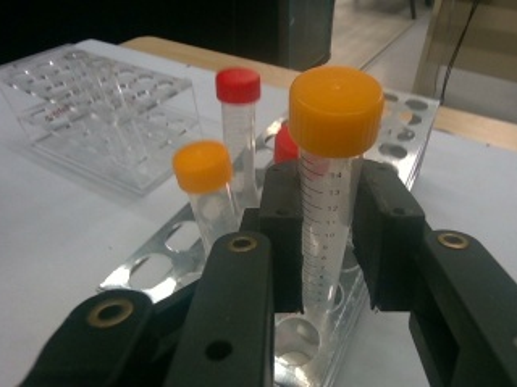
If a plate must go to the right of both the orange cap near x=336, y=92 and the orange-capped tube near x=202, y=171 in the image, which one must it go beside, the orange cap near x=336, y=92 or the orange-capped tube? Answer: The orange cap.
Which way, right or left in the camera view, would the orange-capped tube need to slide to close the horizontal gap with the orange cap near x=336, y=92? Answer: Right.
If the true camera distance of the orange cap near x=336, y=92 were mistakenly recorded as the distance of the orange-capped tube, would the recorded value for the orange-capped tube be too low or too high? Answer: Too low.
